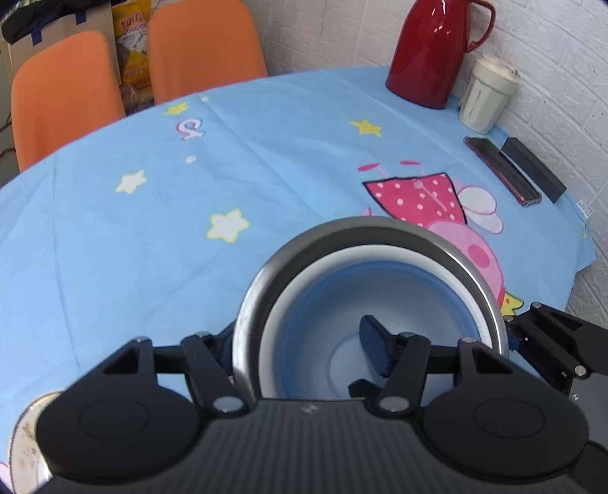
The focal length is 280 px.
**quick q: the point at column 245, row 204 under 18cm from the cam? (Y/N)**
N

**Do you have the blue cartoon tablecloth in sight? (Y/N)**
Y

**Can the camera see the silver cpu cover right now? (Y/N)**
N

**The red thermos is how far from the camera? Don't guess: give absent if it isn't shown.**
39.2cm

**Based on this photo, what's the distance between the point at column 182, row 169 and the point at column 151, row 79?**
63.5cm

